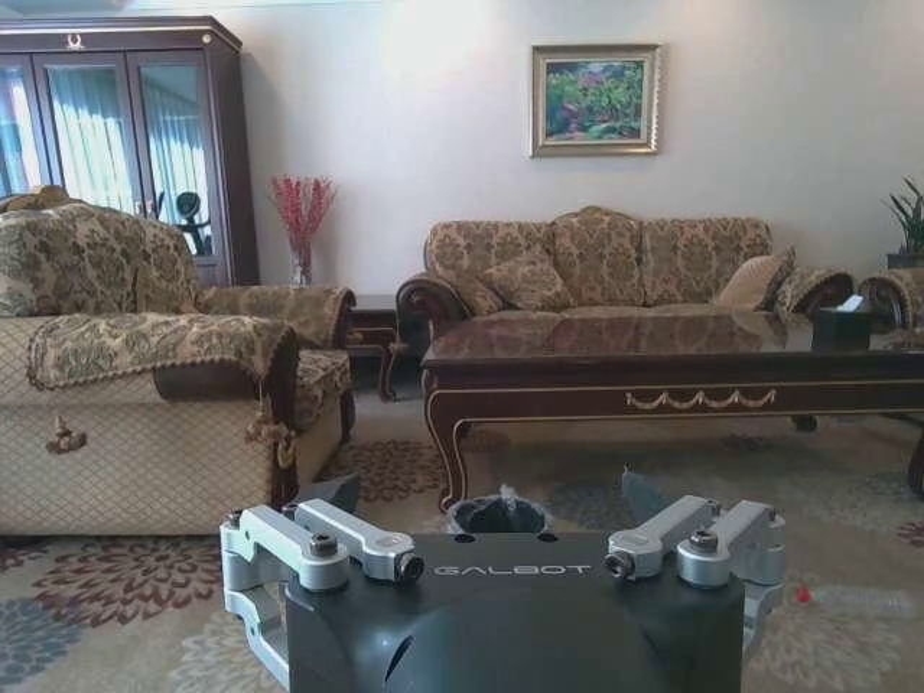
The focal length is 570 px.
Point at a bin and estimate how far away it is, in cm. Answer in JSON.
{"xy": [500, 516], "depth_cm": 132.0}
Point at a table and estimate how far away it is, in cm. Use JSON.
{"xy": [663, 361], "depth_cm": 166.7}
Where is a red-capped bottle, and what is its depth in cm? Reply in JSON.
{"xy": [839, 594], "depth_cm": 131.2}
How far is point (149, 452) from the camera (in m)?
1.529
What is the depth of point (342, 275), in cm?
370.0
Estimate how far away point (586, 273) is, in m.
3.367
